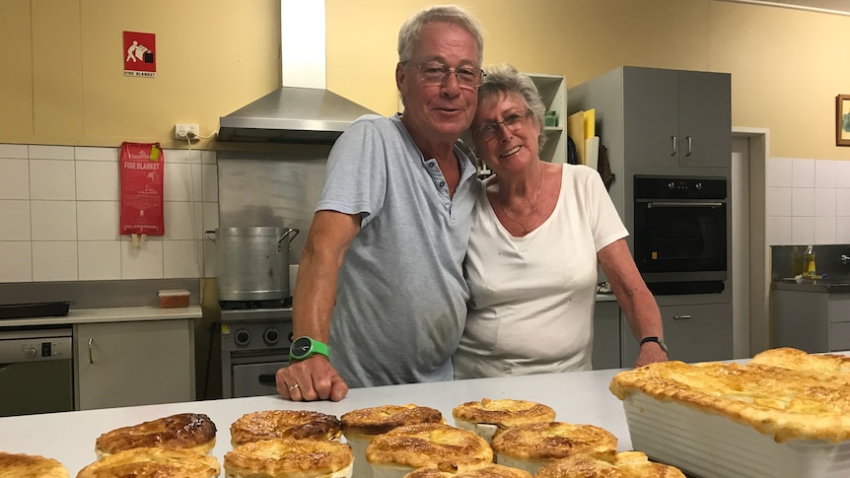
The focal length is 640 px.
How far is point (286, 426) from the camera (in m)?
0.774
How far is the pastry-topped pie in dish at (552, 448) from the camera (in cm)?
69.5
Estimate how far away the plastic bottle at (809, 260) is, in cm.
435.2
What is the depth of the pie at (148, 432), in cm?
72.4
